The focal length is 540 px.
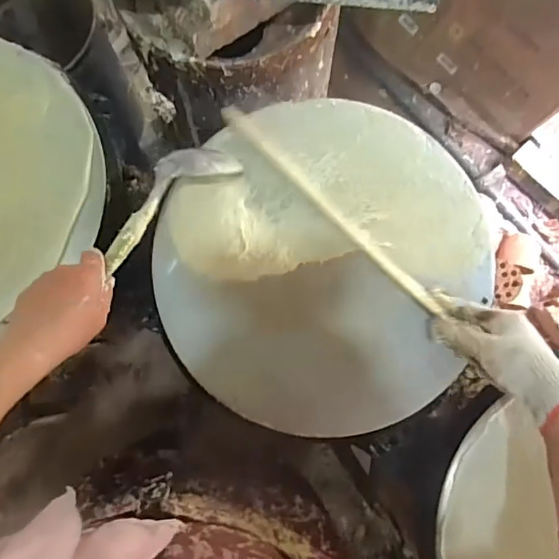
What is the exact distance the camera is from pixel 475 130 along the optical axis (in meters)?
1.515

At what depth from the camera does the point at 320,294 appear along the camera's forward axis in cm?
62.0

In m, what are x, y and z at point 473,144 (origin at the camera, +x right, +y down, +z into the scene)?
(0.549, -0.381, 1.519)

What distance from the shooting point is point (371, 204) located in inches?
24.76

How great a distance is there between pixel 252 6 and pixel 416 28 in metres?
0.951

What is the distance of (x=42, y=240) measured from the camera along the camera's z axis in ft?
2.019

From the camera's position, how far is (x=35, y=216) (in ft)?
2.045

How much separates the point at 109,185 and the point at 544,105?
1249 millimetres

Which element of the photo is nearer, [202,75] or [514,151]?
[202,75]

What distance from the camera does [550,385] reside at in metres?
0.491

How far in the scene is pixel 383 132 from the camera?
0.645 metres

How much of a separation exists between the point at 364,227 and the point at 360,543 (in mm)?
1023

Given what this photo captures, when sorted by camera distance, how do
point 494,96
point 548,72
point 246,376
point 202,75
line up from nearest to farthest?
1. point 246,376
2. point 202,75
3. point 548,72
4. point 494,96

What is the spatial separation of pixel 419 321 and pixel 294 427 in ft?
0.617

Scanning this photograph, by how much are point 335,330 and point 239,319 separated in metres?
0.112

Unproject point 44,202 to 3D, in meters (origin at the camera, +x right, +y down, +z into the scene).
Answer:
(-0.275, -0.090, 0.627)

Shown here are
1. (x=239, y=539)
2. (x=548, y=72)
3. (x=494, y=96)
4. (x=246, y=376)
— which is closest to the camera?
(x=239, y=539)

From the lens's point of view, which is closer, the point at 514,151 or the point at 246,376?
the point at 246,376

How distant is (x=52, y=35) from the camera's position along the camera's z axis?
52.54 inches

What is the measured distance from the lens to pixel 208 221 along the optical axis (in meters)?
0.610

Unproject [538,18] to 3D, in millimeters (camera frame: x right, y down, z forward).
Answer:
(628, -631, 1301)

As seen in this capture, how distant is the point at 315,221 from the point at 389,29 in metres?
1.197

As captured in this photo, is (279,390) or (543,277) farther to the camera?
(543,277)
